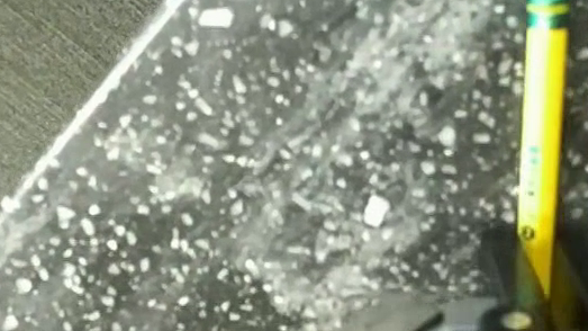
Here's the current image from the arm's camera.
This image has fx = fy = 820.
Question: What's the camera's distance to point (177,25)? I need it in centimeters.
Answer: 16.2

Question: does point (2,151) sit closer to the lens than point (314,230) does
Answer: No

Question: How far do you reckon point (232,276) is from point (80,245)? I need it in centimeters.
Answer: 3.2

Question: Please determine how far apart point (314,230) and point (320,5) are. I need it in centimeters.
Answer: 4.6

